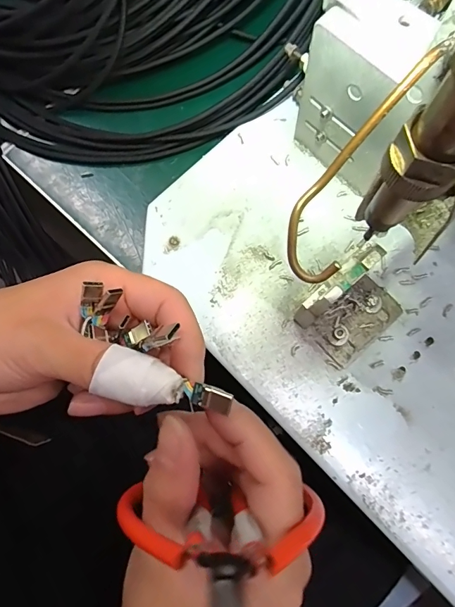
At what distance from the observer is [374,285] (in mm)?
237

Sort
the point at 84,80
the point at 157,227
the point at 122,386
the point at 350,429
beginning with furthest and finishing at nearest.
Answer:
the point at 84,80 > the point at 157,227 > the point at 350,429 > the point at 122,386

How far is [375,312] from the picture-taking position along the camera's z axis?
0.231 metres

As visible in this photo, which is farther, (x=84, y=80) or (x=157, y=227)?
(x=84, y=80)

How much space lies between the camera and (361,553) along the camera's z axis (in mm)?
420

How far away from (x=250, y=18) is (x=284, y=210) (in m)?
0.144

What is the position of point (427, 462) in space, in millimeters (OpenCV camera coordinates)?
(107, 85, 215)

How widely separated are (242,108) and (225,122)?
0.050 feet

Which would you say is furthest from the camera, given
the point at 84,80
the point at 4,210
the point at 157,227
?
the point at 4,210

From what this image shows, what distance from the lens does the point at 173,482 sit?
14.0cm

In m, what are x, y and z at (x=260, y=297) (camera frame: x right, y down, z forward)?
(0.020, -0.004, 0.239)

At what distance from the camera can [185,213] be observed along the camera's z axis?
0.254m

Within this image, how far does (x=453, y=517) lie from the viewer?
20.8 centimetres

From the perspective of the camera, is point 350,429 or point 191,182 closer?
point 350,429

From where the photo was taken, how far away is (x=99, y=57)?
0.269m

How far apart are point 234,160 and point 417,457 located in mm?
206

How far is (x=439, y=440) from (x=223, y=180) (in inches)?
7.75

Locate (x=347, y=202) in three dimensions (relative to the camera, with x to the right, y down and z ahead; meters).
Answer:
(0.075, -0.063, 0.251)

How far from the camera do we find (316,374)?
0.228 meters

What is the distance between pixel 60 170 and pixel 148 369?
0.643 feet

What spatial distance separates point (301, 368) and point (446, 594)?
13.0cm

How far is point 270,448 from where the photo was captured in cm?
14.6
